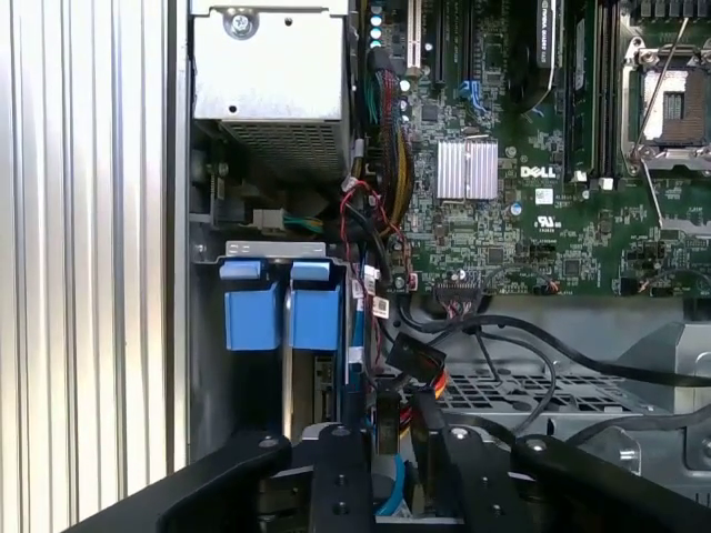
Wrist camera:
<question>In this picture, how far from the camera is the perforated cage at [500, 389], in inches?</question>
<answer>11.9 inches.</answer>
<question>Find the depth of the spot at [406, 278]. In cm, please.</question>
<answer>32.9 centimetres.</answer>
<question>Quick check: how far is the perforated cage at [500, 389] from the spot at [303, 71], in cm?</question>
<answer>23.6 centimetres.</answer>
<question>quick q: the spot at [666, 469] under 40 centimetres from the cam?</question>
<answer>Yes.</answer>
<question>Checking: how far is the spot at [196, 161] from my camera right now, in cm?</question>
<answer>19.3 centimetres.</answer>
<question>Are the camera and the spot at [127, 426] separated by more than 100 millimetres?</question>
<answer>Yes.</answer>
